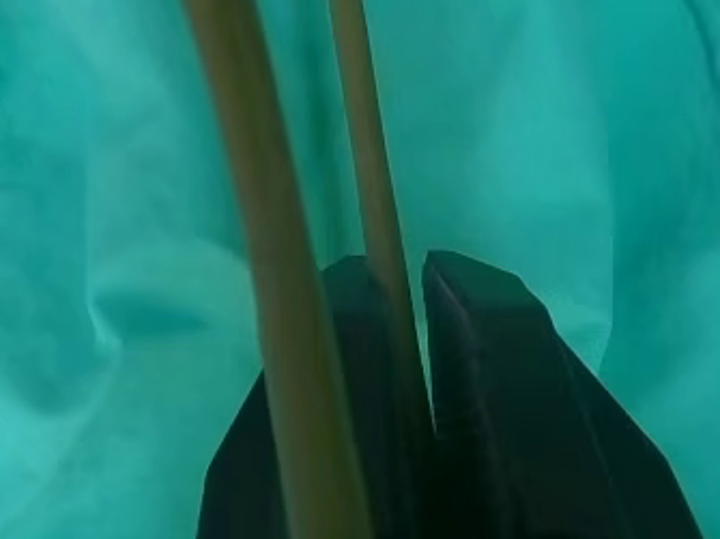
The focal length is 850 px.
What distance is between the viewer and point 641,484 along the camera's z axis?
67 mm

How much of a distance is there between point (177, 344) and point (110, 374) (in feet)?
0.043

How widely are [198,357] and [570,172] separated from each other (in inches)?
2.91

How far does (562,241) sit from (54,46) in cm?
10.8

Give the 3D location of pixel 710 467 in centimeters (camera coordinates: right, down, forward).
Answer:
(6.0, 3.4, 15.0)

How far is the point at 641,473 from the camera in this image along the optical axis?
0.068 m

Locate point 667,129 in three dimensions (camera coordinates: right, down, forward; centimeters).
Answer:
(5.7, -2.6, 15.8)

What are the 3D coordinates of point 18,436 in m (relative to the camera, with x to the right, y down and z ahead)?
(-0.061, 0.030, 0.152)

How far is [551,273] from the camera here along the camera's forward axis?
15.1 cm

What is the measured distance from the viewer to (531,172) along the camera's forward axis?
0.502 ft

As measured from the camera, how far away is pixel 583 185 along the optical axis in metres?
0.153

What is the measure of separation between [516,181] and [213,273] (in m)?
0.056

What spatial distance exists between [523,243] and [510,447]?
0.288 feet

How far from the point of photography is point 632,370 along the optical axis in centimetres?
15.3

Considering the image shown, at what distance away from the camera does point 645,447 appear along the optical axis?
0.230ft

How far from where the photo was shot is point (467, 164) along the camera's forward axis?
0.154 m

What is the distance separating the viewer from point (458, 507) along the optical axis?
0.249 ft

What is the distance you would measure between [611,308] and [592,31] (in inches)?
2.08
